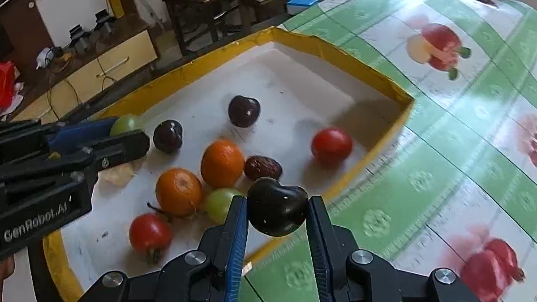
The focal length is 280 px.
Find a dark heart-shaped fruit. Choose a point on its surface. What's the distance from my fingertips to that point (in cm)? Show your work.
Where the fingertips would meet: pixel (274, 211), depth ≈ 12.9 cm
Dark heart-shaped fruit: pixel (275, 208), depth ≈ 11.1 cm
Forward = object depth − fingertip depth = 11.1 − 12.9 = -1.8 cm
Right of the fingertips ≈ 0.0 cm
Down from the fingertips ≈ -0.7 cm
Total distance = √(forward² + right² + down²) = √((-1.8)² + 0.0² + (-0.7)²) = 1.9 cm
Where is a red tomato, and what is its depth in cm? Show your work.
Pixel: (330, 143)
Edges: (317, 160), (345, 132)
Span in pixels = √((345 − 317)² + (160 − 132)²) = 40 px
Physical span ≈ 3.0 cm
Depth = focal length × physical span ÷ span in pixels = 280 × 3.0 ÷ 40 = 21.0 cm
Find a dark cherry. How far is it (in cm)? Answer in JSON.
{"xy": [169, 133], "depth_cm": 23.0}
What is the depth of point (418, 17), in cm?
31.6
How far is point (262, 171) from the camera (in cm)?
20.9
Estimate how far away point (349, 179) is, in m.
0.165
